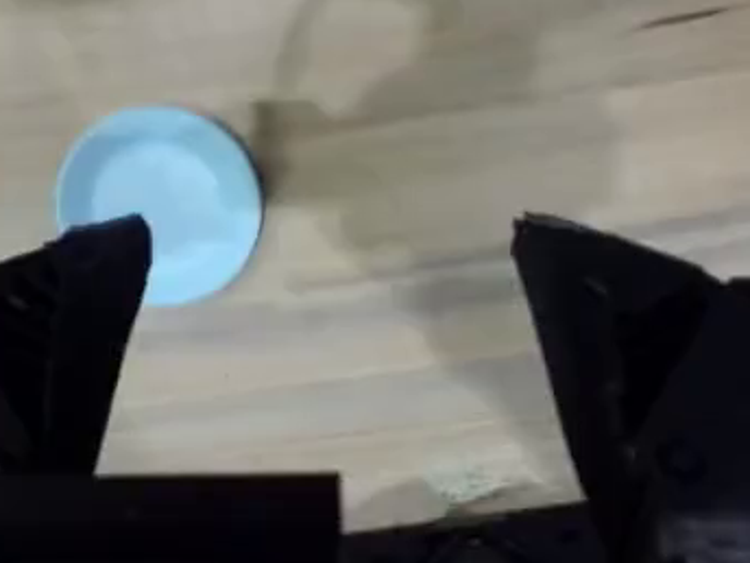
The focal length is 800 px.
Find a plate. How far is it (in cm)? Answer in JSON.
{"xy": [155, 164], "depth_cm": 44.3}
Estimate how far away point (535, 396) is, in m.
0.464
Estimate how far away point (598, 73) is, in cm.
44.0
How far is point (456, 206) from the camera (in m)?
0.451
